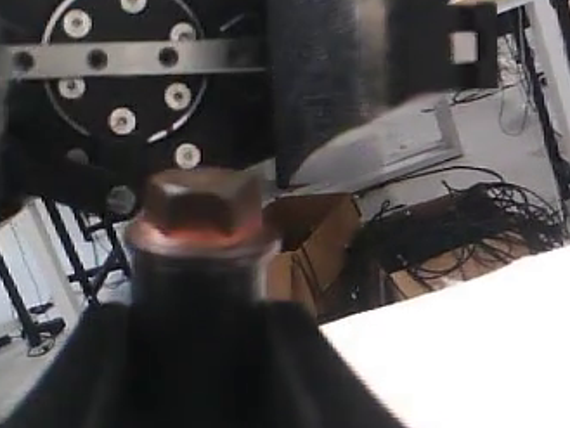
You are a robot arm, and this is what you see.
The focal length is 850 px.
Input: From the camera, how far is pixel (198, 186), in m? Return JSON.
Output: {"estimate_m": 0.112}
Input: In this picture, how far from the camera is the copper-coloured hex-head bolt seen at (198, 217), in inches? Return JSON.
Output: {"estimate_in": 4.4}
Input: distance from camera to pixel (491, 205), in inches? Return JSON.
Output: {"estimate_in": 80.7}
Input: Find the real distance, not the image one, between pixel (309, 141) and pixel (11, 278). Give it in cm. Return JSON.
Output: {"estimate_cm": 272.4}
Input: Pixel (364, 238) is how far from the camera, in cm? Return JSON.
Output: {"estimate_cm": 212.0}
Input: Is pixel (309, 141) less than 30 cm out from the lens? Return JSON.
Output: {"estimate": true}
